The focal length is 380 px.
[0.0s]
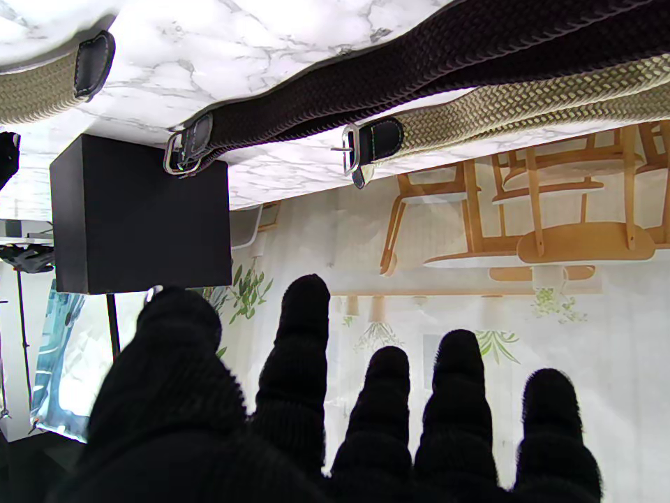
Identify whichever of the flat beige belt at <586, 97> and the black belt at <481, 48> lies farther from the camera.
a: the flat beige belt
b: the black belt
a
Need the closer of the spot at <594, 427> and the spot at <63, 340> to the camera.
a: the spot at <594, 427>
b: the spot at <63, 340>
a
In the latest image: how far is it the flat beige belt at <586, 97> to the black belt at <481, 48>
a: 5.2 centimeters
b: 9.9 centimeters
b
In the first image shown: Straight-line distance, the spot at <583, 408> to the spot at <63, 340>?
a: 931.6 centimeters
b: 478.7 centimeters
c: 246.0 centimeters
c
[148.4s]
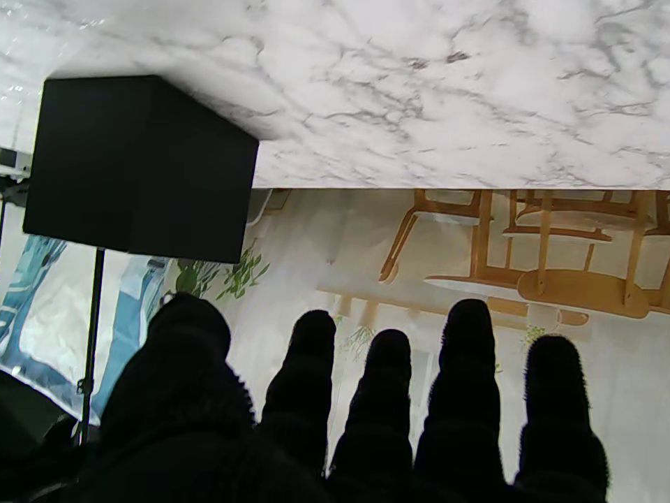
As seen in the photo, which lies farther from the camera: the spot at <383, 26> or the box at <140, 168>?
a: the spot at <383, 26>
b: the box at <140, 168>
b
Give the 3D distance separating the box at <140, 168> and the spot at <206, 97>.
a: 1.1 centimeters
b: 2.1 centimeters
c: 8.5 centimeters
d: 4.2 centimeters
c
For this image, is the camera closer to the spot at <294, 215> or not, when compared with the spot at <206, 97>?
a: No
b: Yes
a
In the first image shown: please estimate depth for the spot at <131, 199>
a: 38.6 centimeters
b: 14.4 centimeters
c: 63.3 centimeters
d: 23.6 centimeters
a
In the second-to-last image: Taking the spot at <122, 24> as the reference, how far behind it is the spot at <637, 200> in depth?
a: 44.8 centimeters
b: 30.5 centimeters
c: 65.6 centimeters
b
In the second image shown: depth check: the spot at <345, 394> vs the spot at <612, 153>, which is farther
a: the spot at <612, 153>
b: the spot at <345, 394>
b
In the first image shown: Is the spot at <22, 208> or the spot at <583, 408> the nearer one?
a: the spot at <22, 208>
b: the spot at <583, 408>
b
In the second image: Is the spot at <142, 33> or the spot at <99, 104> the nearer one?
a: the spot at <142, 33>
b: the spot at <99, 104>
a
